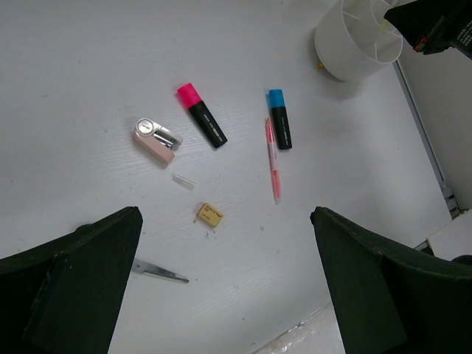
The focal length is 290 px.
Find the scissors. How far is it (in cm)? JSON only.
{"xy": [141, 267], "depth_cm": 37.2}
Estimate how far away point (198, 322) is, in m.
0.39
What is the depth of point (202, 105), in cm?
43.3
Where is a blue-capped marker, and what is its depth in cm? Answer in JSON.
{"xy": [276, 95], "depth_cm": 49.5}
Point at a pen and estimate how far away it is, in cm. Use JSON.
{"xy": [269, 132], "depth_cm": 48.9}
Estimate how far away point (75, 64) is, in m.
0.39
